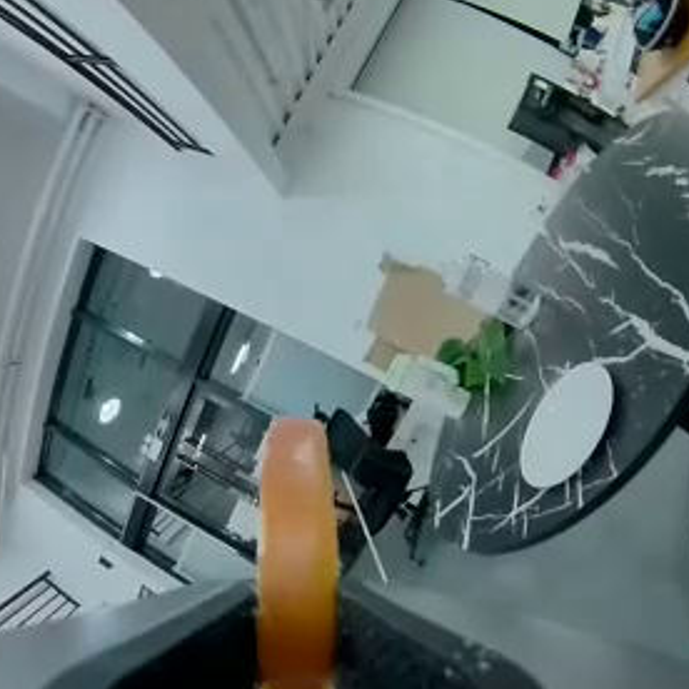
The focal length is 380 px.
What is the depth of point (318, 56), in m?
2.94
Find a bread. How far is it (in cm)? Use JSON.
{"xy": [295, 562], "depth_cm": 9.2}
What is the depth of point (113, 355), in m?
4.30
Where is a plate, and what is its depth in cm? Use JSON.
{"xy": [570, 428], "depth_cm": 36.6}
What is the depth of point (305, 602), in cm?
8.9
